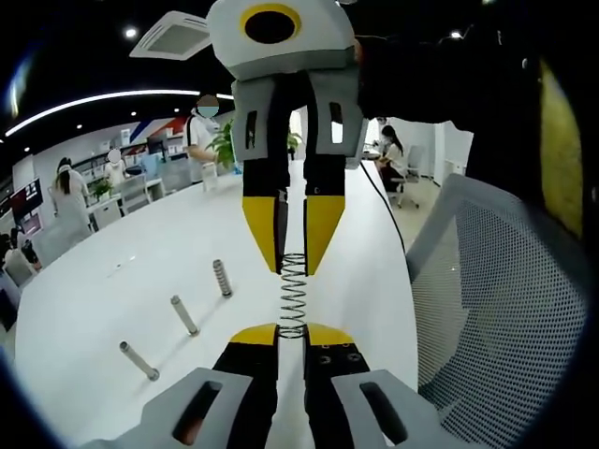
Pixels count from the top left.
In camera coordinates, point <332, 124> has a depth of 9.8 centimetres.
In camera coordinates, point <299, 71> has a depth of 9.3 centimetres.
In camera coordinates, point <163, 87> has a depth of 270.8 centimetres.
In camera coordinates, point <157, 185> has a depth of 245.6 centimetres.
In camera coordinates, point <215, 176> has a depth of 92.2 centimetres.
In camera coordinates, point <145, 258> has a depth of 36.5 centimetres.
